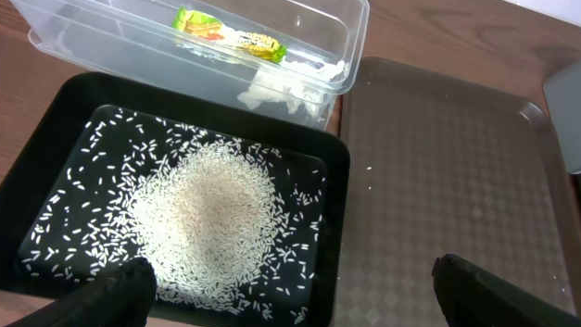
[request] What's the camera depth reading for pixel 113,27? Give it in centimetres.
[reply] Around 25.7 cm
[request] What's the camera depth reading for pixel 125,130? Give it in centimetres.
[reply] Around 29.9 cm
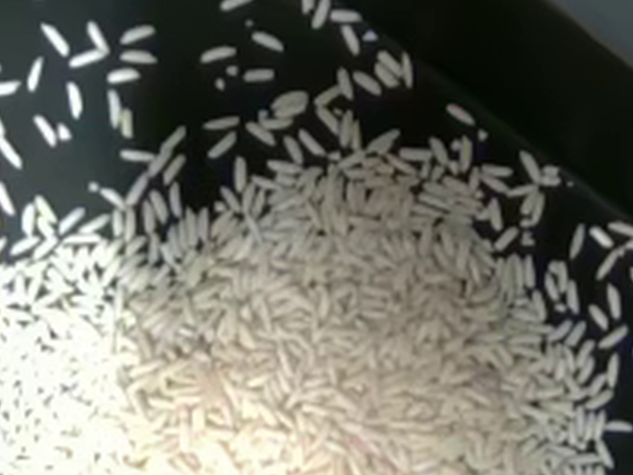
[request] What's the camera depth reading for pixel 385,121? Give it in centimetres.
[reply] Around 20.4 cm
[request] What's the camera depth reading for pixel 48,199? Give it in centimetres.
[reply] Around 19.7 cm
